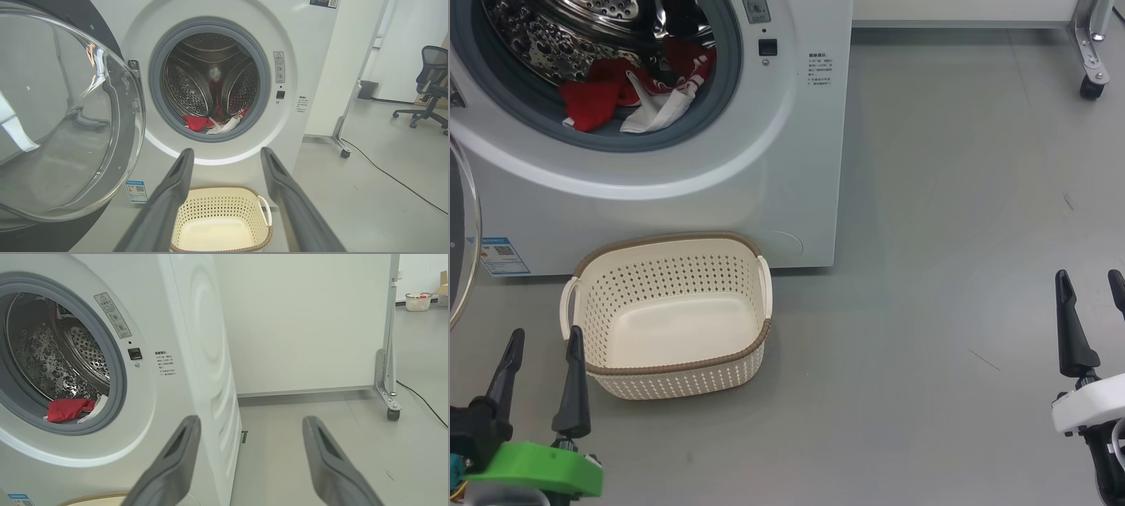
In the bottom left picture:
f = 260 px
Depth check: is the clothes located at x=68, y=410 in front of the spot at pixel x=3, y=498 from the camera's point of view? Yes.
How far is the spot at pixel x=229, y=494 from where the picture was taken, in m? 0.660 m.
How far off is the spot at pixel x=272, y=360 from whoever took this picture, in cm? 108.6 cm.
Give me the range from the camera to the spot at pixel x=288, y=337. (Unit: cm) 104.2 cm.
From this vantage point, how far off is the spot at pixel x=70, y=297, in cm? 47.8 cm.
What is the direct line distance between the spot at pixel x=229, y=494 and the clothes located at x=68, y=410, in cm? 44.0 cm.
